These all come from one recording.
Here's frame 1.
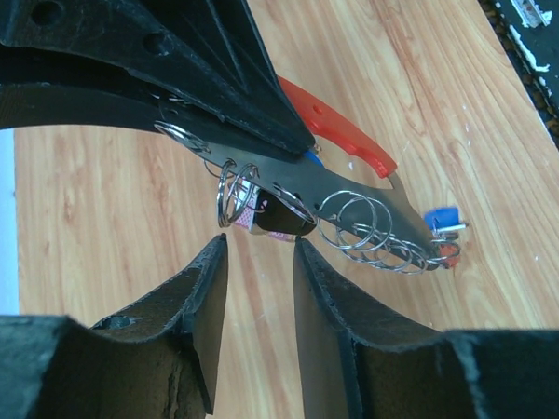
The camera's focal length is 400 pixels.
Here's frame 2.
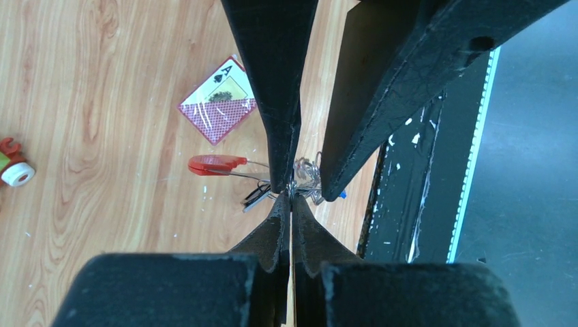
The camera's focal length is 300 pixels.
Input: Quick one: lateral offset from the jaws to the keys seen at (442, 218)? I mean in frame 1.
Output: 13.2 centimetres to the right.
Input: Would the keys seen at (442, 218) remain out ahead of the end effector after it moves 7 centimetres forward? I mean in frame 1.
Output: Yep.
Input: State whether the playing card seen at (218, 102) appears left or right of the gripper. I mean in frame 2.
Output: Left.
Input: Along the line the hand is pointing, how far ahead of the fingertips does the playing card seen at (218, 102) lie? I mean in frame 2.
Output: 19.6 centimetres.
